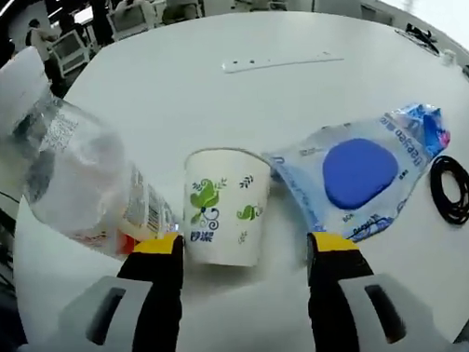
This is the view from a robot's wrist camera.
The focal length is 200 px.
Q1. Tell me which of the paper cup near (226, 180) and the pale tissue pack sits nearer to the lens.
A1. The paper cup is closest.

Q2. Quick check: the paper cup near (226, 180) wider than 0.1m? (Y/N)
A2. N.

